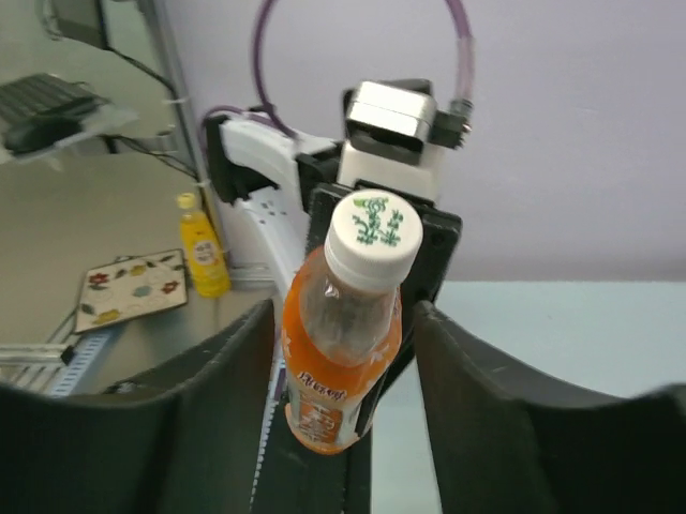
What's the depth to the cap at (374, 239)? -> 13 centimetres
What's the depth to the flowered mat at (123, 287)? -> 88 centimetres
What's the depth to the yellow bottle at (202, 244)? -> 78 centimetres
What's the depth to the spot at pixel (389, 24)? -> 65 centimetres
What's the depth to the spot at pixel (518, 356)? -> 70 centimetres
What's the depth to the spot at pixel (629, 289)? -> 82 centimetres
